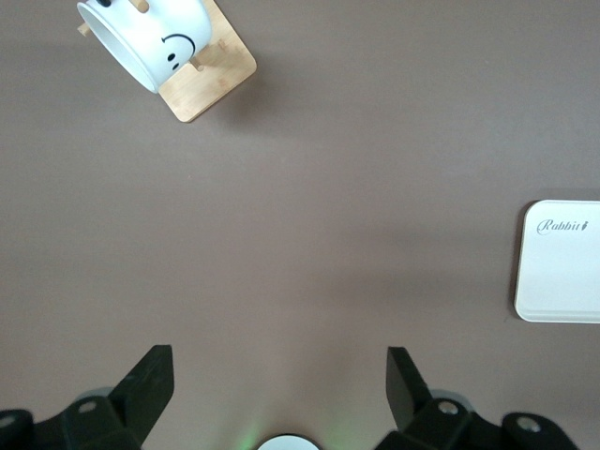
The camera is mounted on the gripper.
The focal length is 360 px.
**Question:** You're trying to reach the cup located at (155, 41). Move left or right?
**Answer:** Left.

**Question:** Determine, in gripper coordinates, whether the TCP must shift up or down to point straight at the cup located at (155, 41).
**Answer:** Up.

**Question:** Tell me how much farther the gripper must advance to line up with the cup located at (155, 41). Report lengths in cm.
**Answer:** 18.2 cm.

